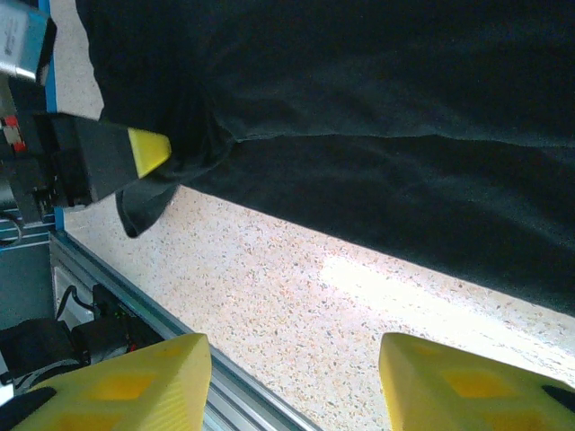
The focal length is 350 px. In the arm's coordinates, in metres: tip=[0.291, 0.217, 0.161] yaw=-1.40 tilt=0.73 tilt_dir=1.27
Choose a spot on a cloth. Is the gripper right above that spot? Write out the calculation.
Cloth: at (398, 127)
Spot straight below the gripper: (448, 247)
Gap right in the picture ~ -0.033 m
Gap up in the picture ~ 0.070 m
Picture right, in the arm's axes = (cos(yaw), sin(yaw)) = (cos(-1.40), sin(-1.40)) = (0.170, -0.985)
Picture up, in the arm's axes = (-sin(yaw), cos(yaw)) = (0.985, 0.170)
Move = gap right * picture right + gap up * picture up = -0.033 * (0.170, -0.985) + 0.070 * (0.985, 0.170) = (0.063, 0.044) m
New position = tip + move = (0.291, 0.217) + (0.063, 0.044) = (0.354, 0.261) m
Distance to move = sqrt(0.063**2 + 0.044**2) = 0.077 m
Lined up (within 0.02 m)? 0.077 >= 0.02, so no
